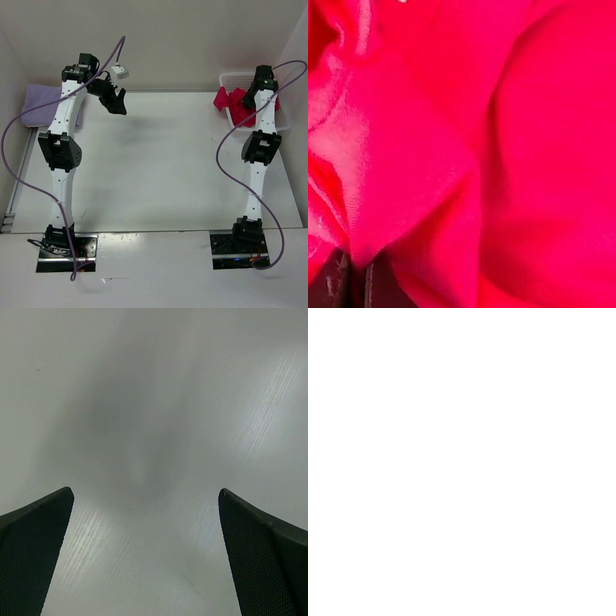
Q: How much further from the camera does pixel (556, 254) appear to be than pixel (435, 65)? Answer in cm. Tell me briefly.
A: It's 2.4 cm farther away.
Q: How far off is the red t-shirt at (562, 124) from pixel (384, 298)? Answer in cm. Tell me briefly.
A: Around 8.3 cm, point to point.
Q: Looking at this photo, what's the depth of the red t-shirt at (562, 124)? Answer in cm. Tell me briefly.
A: Somewhere near 15.2 cm.
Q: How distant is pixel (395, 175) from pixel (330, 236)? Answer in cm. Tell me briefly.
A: 2.6 cm or so.
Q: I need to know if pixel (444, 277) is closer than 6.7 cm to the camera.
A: No.
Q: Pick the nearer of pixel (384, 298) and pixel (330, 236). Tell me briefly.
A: Going with pixel (384, 298).
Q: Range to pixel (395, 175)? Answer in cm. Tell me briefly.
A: 12.1 cm.
